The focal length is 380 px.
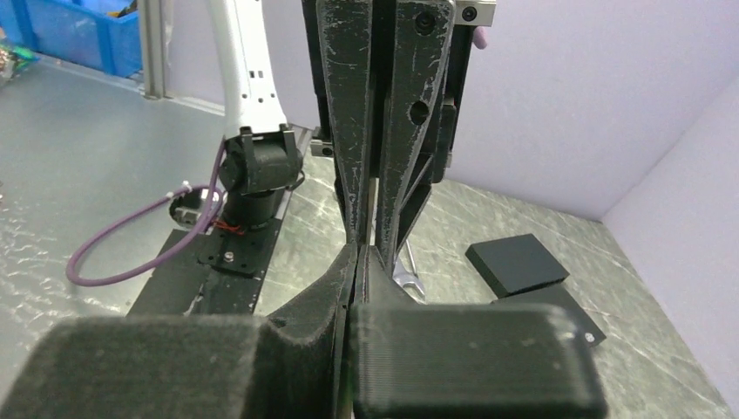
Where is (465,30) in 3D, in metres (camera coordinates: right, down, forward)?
(0.040, -0.078, 0.167)

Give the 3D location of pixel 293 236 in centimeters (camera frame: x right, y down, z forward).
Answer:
(-12.0, 4.1, 54.8)

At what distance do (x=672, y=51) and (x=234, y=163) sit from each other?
756mm

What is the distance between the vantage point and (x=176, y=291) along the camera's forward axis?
0.42m

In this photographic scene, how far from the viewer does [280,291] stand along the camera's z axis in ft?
1.54

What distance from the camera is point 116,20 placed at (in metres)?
0.64

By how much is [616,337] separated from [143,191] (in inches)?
29.27

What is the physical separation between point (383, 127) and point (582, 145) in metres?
0.76

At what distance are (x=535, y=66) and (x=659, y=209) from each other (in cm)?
39.8

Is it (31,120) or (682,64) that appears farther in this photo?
(682,64)

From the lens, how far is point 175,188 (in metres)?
0.54

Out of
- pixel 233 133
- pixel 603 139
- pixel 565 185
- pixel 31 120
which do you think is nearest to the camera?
pixel 233 133

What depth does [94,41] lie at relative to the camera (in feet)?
2.17

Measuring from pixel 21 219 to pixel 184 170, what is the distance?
19.6cm

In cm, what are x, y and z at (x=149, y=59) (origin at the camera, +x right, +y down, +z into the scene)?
(-39.9, -25.9, 65.8)

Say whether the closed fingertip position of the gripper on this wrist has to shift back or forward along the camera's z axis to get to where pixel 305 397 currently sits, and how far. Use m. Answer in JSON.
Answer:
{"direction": "back", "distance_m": 0.095}

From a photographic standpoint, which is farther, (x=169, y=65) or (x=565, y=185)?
(x=565, y=185)

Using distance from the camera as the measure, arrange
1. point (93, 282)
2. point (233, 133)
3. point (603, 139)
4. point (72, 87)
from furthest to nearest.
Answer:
point (603, 139)
point (72, 87)
point (233, 133)
point (93, 282)

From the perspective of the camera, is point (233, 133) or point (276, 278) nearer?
point (233, 133)

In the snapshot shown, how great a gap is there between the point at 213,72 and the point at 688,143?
0.93 meters

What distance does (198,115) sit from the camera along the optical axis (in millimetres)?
693

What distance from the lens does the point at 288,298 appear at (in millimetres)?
467

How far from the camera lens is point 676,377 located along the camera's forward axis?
1.872ft

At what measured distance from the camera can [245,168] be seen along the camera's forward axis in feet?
1.40

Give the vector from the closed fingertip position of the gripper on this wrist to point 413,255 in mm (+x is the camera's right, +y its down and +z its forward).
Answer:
(64, 56, 447)

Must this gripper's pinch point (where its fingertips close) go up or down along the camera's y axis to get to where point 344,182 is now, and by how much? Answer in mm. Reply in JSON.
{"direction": "up", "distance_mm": 29}

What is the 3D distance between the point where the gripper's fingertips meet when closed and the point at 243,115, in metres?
0.33
